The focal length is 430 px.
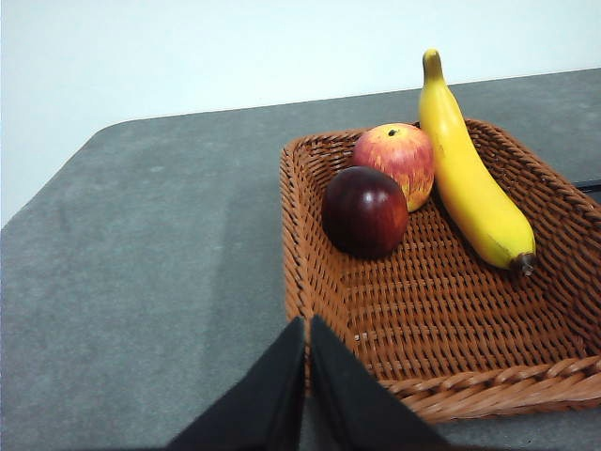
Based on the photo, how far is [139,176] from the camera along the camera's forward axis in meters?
0.51

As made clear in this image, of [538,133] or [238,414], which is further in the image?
[538,133]

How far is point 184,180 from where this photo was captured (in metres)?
0.49

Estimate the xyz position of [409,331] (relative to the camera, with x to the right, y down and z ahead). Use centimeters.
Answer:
(6.3, 6.5, 26.4)

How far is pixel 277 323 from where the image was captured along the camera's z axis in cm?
28.8

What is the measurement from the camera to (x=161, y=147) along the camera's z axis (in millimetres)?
589

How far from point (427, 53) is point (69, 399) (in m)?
0.36

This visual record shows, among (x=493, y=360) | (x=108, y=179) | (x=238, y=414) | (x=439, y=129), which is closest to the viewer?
(x=238, y=414)

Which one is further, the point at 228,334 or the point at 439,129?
the point at 439,129

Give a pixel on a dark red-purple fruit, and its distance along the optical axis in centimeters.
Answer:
(364, 212), 29.6 centimeters

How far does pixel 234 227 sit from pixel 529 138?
0.37m

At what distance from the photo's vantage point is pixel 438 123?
0.36 metres

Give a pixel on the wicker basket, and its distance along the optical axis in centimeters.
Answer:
[451, 328], 26.2 centimeters

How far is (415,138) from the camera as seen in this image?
0.34m

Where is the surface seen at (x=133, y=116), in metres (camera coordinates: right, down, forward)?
(-0.282, -0.178, 0.697)

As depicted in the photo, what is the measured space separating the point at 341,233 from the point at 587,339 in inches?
6.37

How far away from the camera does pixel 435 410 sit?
16.6 cm

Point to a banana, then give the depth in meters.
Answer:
(470, 178), 0.332 meters

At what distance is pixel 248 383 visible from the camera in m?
0.09

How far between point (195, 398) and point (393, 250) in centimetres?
17.6

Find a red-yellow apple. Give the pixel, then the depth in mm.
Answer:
(400,160), 332 mm
